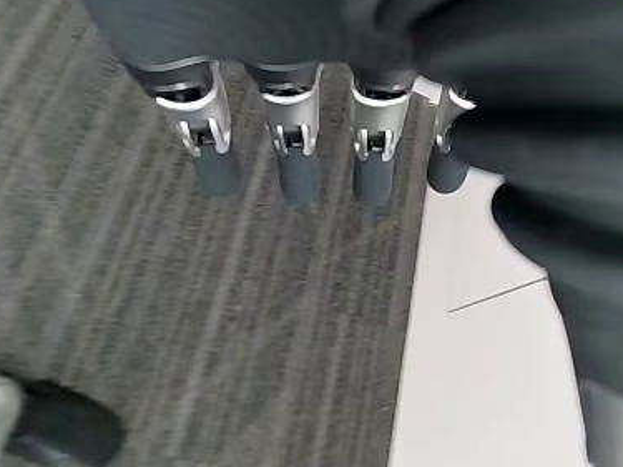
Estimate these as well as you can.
Which one's further back, the surface at (173, 432) or the surface at (369, 107)?
=> surface at (173, 432)
If I'm looking through this camera, how far away is the surface at (155, 42)? Use metres. Just the number.
=> 0.093
how far away is the surface at (57, 436) from the camera in this shot
Use metres. Just the number.
=> 0.503
